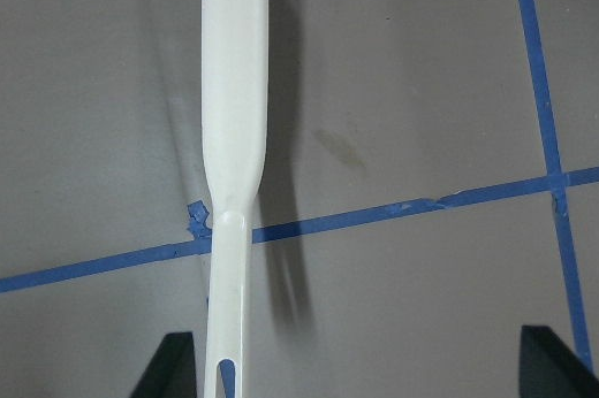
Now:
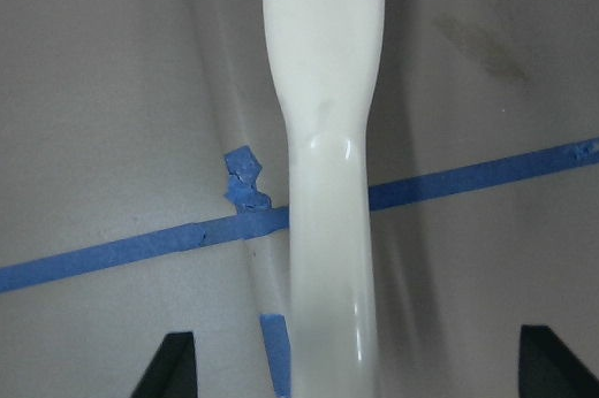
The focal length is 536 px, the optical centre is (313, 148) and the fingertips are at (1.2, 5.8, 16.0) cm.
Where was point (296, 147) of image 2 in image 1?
[215, 217]
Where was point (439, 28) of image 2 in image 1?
[314, 135]
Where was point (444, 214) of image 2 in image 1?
[315, 243]
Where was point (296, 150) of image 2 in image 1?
[215, 218]
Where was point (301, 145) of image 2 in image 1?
[217, 216]
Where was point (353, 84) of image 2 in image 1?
[245, 185]
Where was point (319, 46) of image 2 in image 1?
[228, 166]
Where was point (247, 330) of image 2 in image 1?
[199, 307]
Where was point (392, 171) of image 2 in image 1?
[285, 217]
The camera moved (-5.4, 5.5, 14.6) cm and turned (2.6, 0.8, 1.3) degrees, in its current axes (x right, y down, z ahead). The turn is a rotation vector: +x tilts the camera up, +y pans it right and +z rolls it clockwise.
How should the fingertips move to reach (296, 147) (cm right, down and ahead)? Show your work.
Match in image 1: (215, 217)
Lens distortion: small
Corrected for the turn = (215, 217) rotated by (-2.6, -0.8, -1.3) degrees = (208, 244)
Parallax in y = 244 - 147 = 97 px
Pixels from centre = 244 - 148 = 96 px
Depth = (focal length * move down - pixels from centre * move ahead) / parallax = (536 * 5.5 - 96 * 14.6) / 97 = (2948 - 1401.6) / 97 = 1546.4 / 97 = 15.9 cm
Right of the camera = (x - centre x) * depth / focal length = (296 - 313) * 15.9 / 536 = -0.5 cm
Down from the camera = (y - centre y) * depth / focal length = (147 - 148) * 15.9 / 536 = 0.0 cm
From the fingertips = (right, down, depth) - fingertips = (-0.5, 0.0, 15.9) - (1.2, 5.8, 16.0) = (-1.7, -5.8, -0.1) cm
Between the fingers? no
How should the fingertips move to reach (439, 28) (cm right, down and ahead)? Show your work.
Match in image 1: (314, 135)
Lens distortion: small
Corrected for the turn = (314, 135) rotated by (-2.6, -0.8, -1.3) degrees = (306, 159)
Parallax in x = 306 - 439 = -133 px
Pixels from centre = 306 - 313 = -7 px
Depth = (focal length * move right - pixels from centre * move ahead) / parallax = (536 * (-5.4) - (-7) * 14.6) / (-133) = (-2894.4 - (-102.2)) / (-133) = -2792.2 / (-133) = 21.0 cm
Right of the camera = (x - centre x) * depth / focal length = (439 - 313) * 21.0 / 536 = 4.9 cm
Down from the camera = (y - centre y) * depth / focal length = (28 - 148) * 21.0 / 536 = -4.7 cm
From the fingertips = (right, down, depth) - fingertips = (4.9, -4.7, 21.0) - (1.2, 5.8, 16.0) = (3.7, -10.5, 5.0) cm
Between the fingers? no
